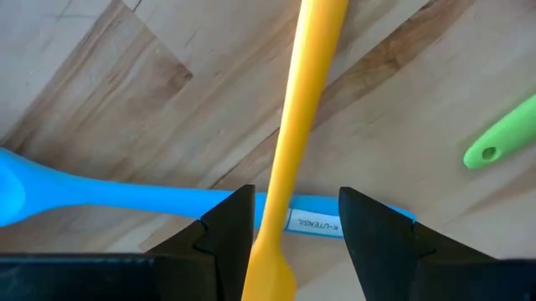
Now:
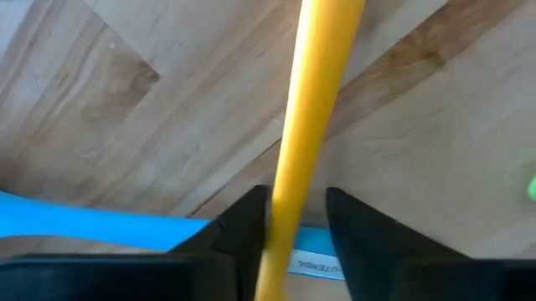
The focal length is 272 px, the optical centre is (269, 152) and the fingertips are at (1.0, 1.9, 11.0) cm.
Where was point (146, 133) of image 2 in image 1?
[178, 119]
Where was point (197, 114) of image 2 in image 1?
[220, 105]
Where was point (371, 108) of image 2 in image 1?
[350, 100]
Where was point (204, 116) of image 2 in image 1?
[225, 106]
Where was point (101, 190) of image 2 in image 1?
[137, 167]
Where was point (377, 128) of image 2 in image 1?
[354, 115]
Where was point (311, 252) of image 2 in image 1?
[307, 211]
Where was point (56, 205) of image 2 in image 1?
[96, 180]
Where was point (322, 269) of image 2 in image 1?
[317, 226]
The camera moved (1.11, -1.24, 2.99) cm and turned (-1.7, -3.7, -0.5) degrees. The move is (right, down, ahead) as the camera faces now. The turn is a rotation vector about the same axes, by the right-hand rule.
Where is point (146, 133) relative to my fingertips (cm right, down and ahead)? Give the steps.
In image 1: (178, 119)
Lens distortion: small
With the camera's turn undone = (178, 119) rotated by (1.7, 3.7, 0.5) degrees = (197, 111)
Parallax in x = 197 − 146 = 51 px
Pixels from centre = 197 − 269 = -72 px
Depth = (focal length × move right − pixels from centre × move ahead) ÷ parallax = (272 × 1.11 − (-72) × 2.99) ÷ 51 = (301.92 − (-215.28)) ÷ 51 = 517.2 ÷ 51 = 10.1 cm
Right of the camera = (x − centre x) × depth ÷ focal length = (146 − 269) × 10.1 ÷ 272 = -4.6 cm
Down from the camera = (y − centre y) × depth ÷ focal length = (133 − 152) × 10.1 ÷ 272 = -0.7 cm
From the fingertips = (right, down, depth) − fingertips = (-4.6, -0.7, 10.1) − (1.0, 1.9, 11.0) = (-5.6, -2.6, -0.9) cm
Between the fingers? no
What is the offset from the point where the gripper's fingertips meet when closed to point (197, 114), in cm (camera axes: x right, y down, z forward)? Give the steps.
In image 1: (220, 105)
Lens distortion: small
With the camera's turn undone = (220, 105) rotated by (1.7, 3.7, 0.5) degrees = (238, 97)
Parallax in x = 238 − 197 = 41 px
Pixels from centre = 238 − 269 = -31 px
Depth = (focal length × move right − pixels from centre × move ahead) ÷ parallax = (272 × 1.11 − (-31) × 2.99) ÷ 41 = (301.92 − (-92.69)) ÷ 41 = 394.61 ÷ 41 = 9.6 cm
Right of the camera = (x − centre x) × depth ÷ focal length = (197 − 269) × 9.6 ÷ 272 = -2.5 cm
Down from the camera = (y − centre y) × depth ÷ focal length = (114 − 152) × 9.6 ÷ 272 = -1.3 cm
From the fingertips = (right, down, depth) − fingertips = (-2.5, -1.3, 9.6) − (1.0, 1.9, 11.0) = (-3.5, -3.2, -1.4) cm
Between the fingers? no
